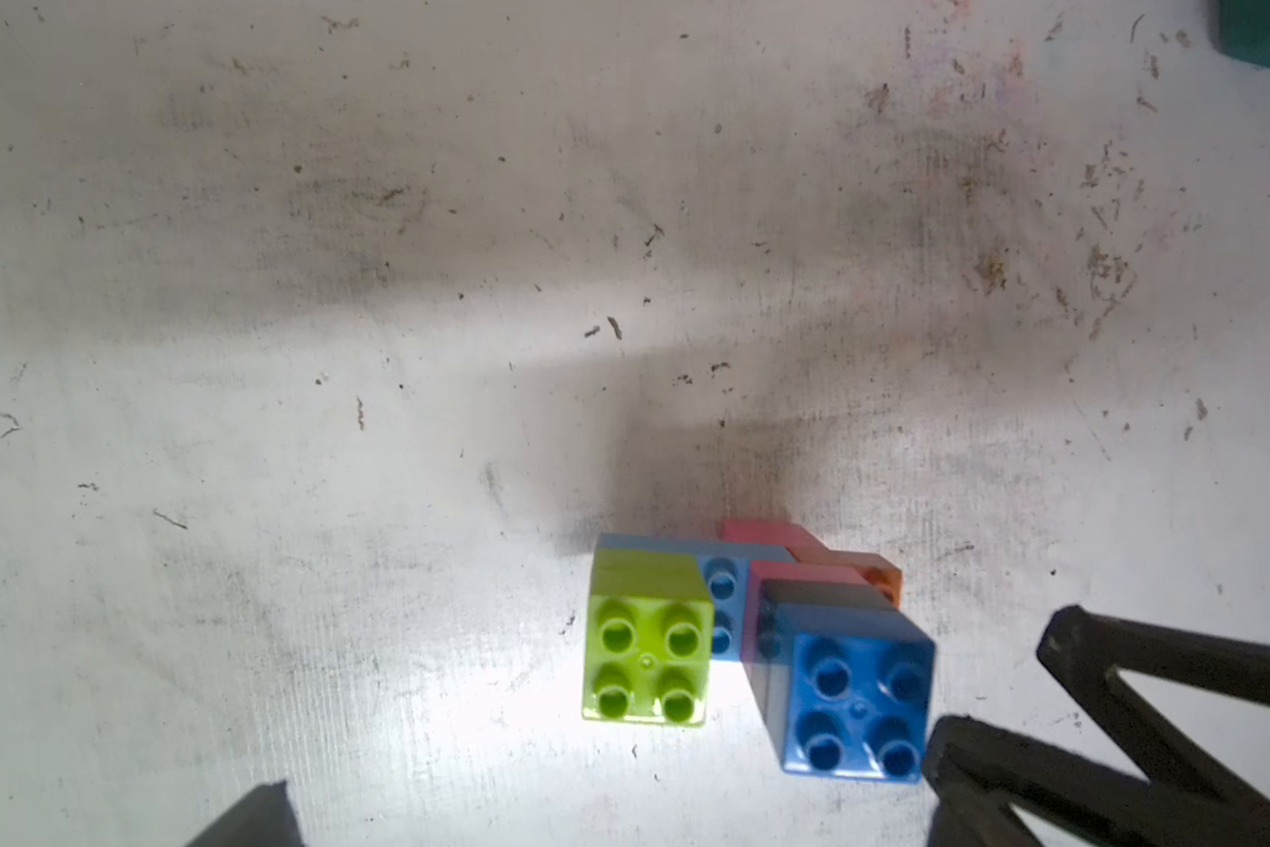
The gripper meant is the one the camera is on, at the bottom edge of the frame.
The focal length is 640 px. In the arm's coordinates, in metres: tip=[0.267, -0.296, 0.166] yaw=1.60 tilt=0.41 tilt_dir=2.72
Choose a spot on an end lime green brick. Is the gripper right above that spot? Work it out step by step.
End lime green brick: pixel (650, 601)
Spot straight below the gripper: (537, 560)
Error right in the picture: about 0.026 m
Error up in the picture: about 0.005 m (measured in the arm's xy plane; from this camera angle, the point appears below the landing spot)
Picture right, in the arm's axes = (cos(yaw), sin(yaw)) = (cos(1.60), sin(1.60)) = (-0.029, 1.000)
Picture up, in the arm's axes = (-sin(yaw), cos(yaw)) = (-1.000, -0.029)
Move = error right * picture right + error up * picture up = 0.026 * (-0.029, 1.000) + 0.005 * (-1.000, -0.029) = (-0.006, 0.026) m
Target = tip + move = (0.267, -0.296) + (-0.006, 0.026) = (0.261, -0.270) m
Length of the move = sqrt((-0.006)^2 + 0.026^2) = 0.027 m
Lined up (within 0.02 m)? 0.027 >= 0.02, so no
